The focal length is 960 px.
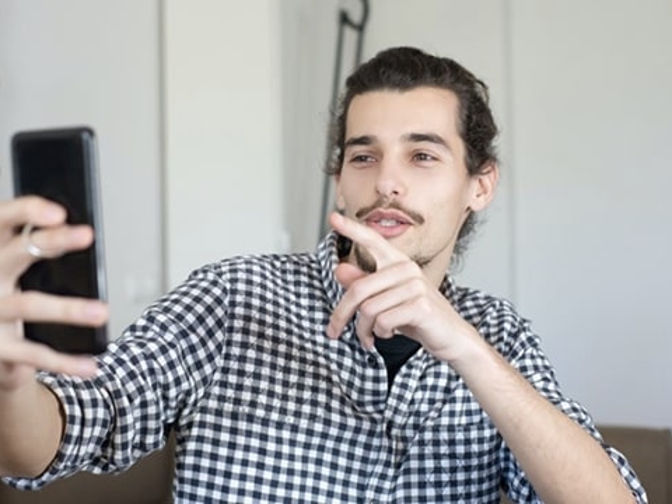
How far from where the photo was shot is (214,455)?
3.48 ft

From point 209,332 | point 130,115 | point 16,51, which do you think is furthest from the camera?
point 130,115

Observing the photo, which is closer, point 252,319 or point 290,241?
point 252,319

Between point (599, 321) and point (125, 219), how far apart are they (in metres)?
1.34

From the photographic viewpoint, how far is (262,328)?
1.12 meters

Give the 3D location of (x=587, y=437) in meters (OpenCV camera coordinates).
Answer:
(0.24, 0.18, 0.94)

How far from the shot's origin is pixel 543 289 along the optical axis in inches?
107

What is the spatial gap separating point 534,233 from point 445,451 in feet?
5.64

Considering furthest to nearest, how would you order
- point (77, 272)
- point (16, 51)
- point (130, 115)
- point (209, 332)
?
point (130, 115)
point (16, 51)
point (209, 332)
point (77, 272)

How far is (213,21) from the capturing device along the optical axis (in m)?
2.26

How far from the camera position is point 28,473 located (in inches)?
29.9

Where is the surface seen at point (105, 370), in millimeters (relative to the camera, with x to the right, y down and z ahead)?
(-220, 113, 907)

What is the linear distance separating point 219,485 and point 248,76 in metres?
1.43

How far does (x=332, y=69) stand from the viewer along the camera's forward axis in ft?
9.45

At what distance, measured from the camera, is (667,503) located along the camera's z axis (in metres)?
1.68

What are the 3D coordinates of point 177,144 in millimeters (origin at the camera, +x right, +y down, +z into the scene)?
(-367, -248, 2202)

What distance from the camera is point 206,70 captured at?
225 cm

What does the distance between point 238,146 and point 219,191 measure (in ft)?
0.39

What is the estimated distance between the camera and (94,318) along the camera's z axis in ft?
1.84

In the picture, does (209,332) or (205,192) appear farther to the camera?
(205,192)

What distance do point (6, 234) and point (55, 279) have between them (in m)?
0.05

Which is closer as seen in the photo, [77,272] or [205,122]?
[77,272]

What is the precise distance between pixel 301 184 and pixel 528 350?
1657 mm
